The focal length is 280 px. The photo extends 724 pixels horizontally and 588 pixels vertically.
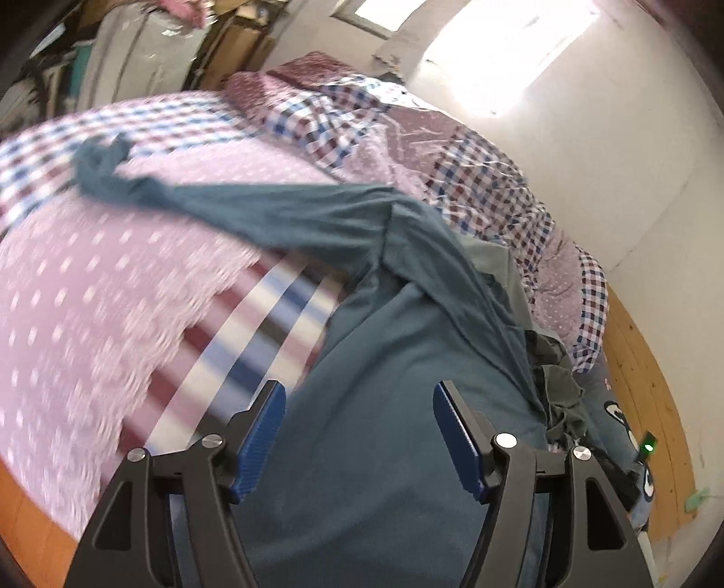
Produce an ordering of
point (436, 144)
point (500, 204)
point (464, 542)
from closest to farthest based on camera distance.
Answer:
point (464, 542) → point (436, 144) → point (500, 204)

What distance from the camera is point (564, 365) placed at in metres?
0.539

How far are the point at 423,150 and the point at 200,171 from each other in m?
0.636

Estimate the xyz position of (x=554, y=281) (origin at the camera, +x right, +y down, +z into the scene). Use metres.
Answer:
(0.740, -0.121, 0.845)

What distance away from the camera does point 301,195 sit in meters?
0.343

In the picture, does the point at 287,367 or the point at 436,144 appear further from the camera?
the point at 436,144

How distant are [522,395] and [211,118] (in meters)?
0.879

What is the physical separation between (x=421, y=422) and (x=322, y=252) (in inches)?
8.24

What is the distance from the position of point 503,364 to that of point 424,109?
787 millimetres

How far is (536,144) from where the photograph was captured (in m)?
0.946

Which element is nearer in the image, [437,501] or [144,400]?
[144,400]

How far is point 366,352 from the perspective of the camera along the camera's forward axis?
0.246m

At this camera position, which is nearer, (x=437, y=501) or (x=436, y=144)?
(x=437, y=501)

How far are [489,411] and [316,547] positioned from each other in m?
0.301

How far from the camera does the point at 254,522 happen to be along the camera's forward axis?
13.9 centimetres

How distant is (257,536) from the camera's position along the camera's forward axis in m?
0.136

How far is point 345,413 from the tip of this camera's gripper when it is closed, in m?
0.101

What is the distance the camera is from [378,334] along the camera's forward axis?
268mm

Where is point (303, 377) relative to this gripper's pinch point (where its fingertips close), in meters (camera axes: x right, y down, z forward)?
(-0.042, 0.017, 0.088)

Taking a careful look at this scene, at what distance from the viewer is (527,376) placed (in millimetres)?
489

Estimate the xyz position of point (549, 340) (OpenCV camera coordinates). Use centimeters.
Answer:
(49.5, 6.8, 59.0)

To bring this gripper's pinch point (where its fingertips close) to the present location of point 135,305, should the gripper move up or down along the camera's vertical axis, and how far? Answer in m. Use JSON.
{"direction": "up", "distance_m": 0.041}

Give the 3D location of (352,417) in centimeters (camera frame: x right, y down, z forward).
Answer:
(-0.3, 8.6, 22.2)

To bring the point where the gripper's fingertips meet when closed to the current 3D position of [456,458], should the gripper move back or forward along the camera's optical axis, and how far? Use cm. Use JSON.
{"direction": "back", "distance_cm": 5.3}

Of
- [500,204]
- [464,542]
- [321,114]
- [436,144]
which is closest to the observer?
[464,542]

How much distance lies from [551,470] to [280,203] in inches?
13.75

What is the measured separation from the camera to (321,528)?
0.157 meters
